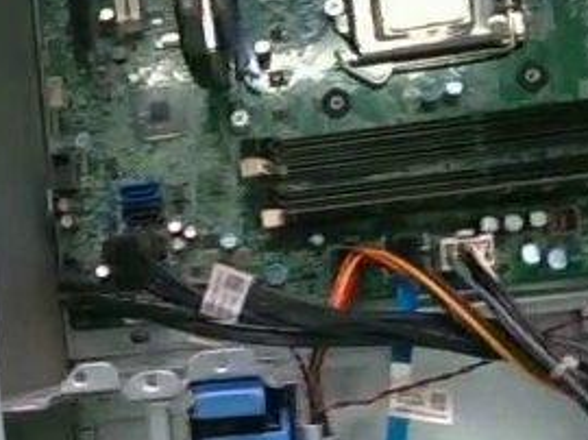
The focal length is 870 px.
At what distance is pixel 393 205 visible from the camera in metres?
0.350

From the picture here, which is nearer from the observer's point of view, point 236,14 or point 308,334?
point 308,334

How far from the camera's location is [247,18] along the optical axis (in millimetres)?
369

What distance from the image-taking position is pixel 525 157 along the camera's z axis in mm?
358

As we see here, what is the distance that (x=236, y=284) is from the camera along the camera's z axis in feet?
0.925

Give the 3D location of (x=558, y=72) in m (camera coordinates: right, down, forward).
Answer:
(0.100, -0.055, 0.365)

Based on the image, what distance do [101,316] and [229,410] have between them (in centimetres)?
15.6

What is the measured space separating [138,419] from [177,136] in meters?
0.122

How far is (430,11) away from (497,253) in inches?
3.87

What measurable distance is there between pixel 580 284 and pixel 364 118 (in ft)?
0.351

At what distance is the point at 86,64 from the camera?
0.366 metres

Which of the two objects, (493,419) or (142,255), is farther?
(493,419)

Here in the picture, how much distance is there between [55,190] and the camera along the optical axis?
0.351m

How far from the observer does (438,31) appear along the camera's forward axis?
1.192 feet

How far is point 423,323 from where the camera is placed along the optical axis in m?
0.306

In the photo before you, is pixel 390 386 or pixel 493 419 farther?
pixel 493 419

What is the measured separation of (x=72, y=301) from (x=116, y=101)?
0.089 m

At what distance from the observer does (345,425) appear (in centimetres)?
36.5

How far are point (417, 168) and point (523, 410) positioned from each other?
109mm

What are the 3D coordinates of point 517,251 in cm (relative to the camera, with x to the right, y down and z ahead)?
(8.5, 1.3, 35.5)

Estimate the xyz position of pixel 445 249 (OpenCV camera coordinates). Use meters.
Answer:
(0.055, 0.012, 0.335)
